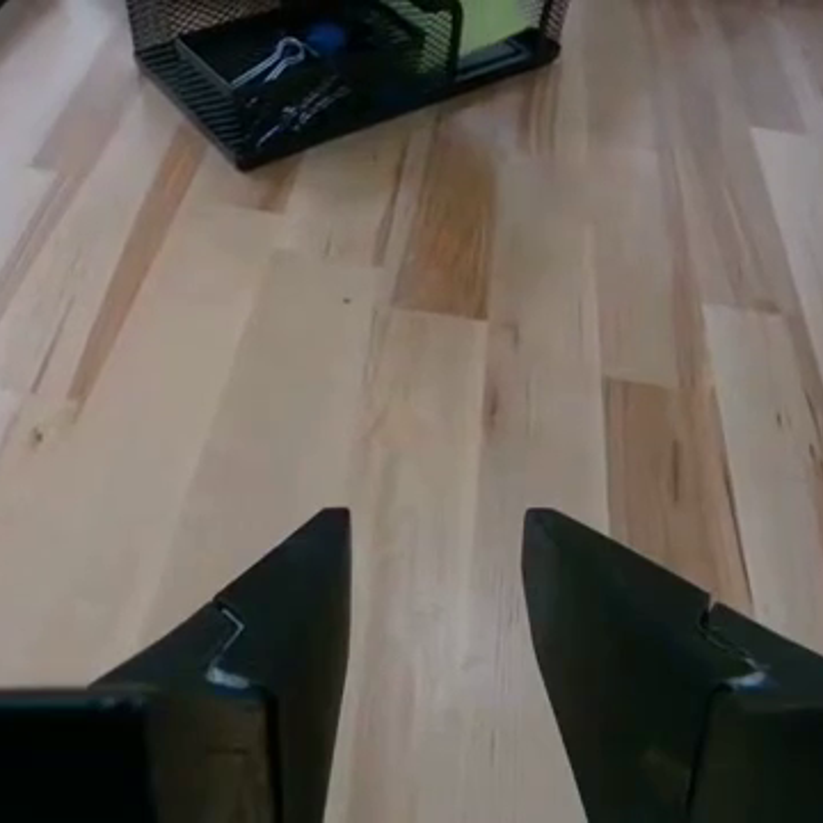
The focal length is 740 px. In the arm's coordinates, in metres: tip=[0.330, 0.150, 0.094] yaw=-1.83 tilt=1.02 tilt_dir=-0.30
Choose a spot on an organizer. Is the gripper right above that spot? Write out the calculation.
Organizer: at (382, 65)
Where the gripper would land: (397, 748)
Offset right in the image ≈ -0.005 m
Offset up in the image ≈ 0.303 m
Image right, in the arm's axes = (cos(yaw), sin(yaw)) = (cos(-1.83), sin(-1.83)) = (-0.256, -0.967)
Image up, in the arm's axes = (-sin(yaw), cos(yaw)) = (0.967, -0.256)
Move = offset right × image right + offset up × image up = -0.005 × (-0.256, -0.967) + 0.303 × (0.967, -0.256) = (0.294, -0.073) m
Target = tip + move = (0.330, 0.150) + (0.294, -0.073) = (0.624, 0.077) m
Distance to move = √(0.294² + (-0.073)²) = 0.303 m
Lined up (within 0.02 m)? 0.303 ≥ 0.02, so no
